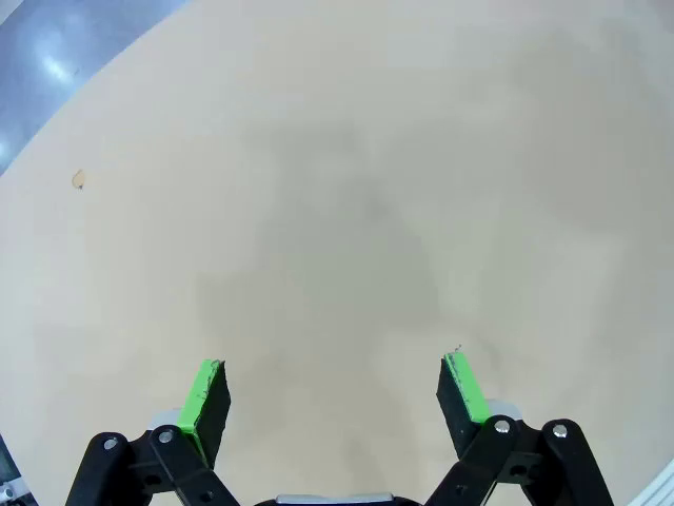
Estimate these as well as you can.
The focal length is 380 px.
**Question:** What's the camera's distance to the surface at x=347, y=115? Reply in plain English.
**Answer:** About 10.2 inches from the camera.

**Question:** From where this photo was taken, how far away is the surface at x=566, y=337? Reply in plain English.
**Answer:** It's roughly 8.9 inches from the lens.

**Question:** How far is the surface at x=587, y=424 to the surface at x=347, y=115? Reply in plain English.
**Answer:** Around 11.2 inches, point to point.

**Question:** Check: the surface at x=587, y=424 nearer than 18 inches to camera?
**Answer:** Yes.

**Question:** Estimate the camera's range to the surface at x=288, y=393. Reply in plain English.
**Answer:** About 9.4 inches from the camera.

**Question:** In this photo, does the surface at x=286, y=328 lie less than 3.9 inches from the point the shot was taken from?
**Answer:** No.

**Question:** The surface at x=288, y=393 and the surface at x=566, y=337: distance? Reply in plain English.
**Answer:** They're about 7.6 inches apart.

